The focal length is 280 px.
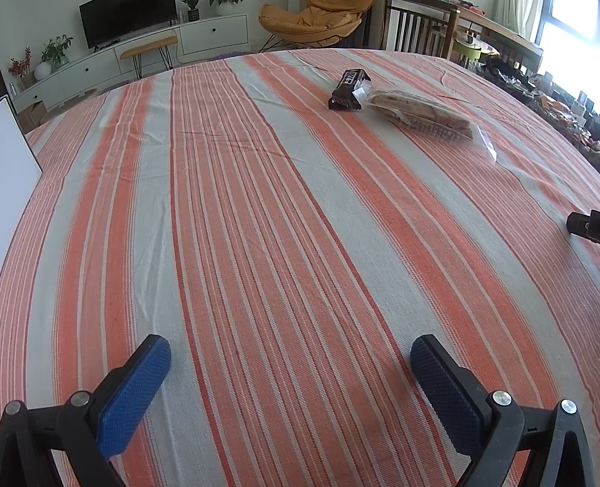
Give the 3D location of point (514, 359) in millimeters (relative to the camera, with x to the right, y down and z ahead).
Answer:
(107, 56, 102)

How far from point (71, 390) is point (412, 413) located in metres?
0.151

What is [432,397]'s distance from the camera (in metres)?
0.083

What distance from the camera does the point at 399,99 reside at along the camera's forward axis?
217 millimetres

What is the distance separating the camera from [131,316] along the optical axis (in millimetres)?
113

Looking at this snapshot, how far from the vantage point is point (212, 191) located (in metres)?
0.166

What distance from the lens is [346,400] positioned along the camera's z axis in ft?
0.313

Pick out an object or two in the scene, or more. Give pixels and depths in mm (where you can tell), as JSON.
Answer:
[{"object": "striped tablecloth", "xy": [239, 239], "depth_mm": 143}, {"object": "dark snack bar", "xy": [349, 88], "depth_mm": 234}, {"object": "clear biscuit pack", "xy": [418, 117]}]

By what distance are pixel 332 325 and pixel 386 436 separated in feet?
0.171

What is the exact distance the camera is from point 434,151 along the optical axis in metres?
0.206

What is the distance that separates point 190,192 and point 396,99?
0.620ft

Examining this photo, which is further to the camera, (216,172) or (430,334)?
(216,172)

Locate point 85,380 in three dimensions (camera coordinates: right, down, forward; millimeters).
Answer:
(-98, 62, 90)

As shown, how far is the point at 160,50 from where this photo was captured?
176.6 cm

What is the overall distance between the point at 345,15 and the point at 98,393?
1.948 metres

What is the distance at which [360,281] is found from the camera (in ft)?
0.423

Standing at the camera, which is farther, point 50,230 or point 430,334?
point 50,230

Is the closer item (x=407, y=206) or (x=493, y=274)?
(x=493, y=274)
